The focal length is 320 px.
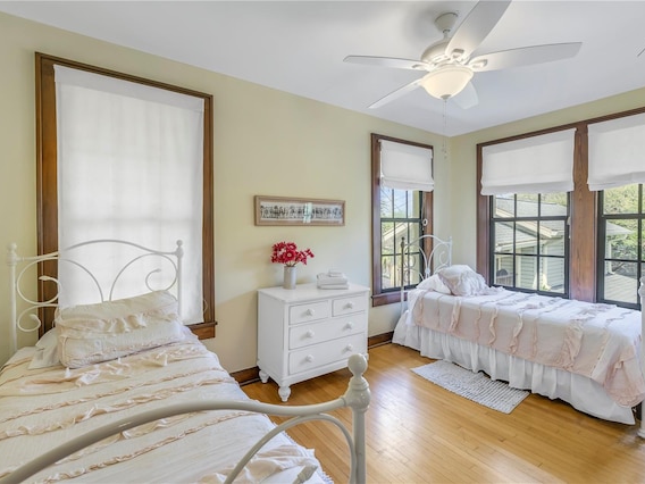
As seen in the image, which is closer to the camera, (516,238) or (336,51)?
(336,51)

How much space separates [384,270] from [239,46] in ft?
8.61

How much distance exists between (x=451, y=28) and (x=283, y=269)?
2.14 m

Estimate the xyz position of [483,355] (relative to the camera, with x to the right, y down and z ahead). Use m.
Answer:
(1.43, 1.01, 2.88)

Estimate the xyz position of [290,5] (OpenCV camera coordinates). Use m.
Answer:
(-0.18, -1.32, 1.77)

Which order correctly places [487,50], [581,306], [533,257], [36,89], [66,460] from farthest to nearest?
[533,257] → [581,306] → [487,50] → [36,89] → [66,460]

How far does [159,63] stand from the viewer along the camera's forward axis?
90.2 inches

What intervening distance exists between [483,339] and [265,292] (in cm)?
194

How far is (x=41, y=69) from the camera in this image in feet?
6.14

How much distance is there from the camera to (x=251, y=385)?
8.70 ft

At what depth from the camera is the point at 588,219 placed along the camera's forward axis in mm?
3176

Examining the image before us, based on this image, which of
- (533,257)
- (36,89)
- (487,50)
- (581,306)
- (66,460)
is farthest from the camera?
(533,257)

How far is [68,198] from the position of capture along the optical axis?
1.96 metres

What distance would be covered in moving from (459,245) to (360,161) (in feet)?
6.09

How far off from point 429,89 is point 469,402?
2.22 meters

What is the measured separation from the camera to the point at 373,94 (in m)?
2.95

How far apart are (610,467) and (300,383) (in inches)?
78.3

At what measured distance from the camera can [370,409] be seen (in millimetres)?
2311

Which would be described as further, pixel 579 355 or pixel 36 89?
pixel 579 355

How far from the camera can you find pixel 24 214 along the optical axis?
1847mm

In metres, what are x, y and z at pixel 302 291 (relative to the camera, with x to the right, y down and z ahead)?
(-0.17, 0.42, 2.69)

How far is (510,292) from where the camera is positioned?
3436 mm

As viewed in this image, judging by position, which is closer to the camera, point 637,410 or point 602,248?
point 637,410
